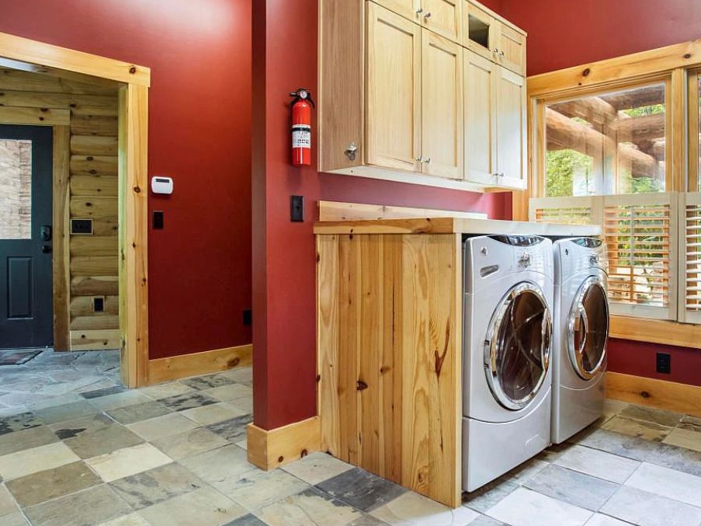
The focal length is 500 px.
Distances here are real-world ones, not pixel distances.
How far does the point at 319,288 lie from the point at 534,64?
226 centimetres

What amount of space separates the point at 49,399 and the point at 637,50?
4022 millimetres

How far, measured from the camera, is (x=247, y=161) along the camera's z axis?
3766 mm

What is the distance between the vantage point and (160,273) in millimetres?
3365

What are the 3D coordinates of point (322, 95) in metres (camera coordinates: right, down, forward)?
(-0.12, -0.76, 2.25)

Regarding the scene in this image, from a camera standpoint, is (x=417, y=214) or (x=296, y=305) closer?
(x=296, y=305)

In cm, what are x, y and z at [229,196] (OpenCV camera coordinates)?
(-88, -49, 370)

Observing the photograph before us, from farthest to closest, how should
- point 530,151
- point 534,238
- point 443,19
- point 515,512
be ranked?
point 530,151, point 443,19, point 534,238, point 515,512

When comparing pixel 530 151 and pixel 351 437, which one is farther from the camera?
pixel 530 151

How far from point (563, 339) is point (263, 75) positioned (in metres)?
1.75

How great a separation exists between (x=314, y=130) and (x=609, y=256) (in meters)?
1.96

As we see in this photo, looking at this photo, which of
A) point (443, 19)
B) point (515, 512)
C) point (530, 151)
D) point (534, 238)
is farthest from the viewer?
point (530, 151)

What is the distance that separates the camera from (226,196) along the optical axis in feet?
12.1

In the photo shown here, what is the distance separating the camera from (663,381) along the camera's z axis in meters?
2.81

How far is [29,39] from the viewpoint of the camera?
9.07 feet

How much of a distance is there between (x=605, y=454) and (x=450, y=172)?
1495 mm

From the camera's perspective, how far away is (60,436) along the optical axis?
247 centimetres

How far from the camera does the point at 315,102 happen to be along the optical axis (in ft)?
7.41

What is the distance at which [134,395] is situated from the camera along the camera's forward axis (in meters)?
3.10

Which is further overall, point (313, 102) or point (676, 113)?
point (676, 113)

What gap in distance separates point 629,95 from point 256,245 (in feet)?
8.06

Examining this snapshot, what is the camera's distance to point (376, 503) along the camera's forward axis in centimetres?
181

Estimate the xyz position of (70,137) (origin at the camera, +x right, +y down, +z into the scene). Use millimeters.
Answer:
(-2412, -1081, 4392)
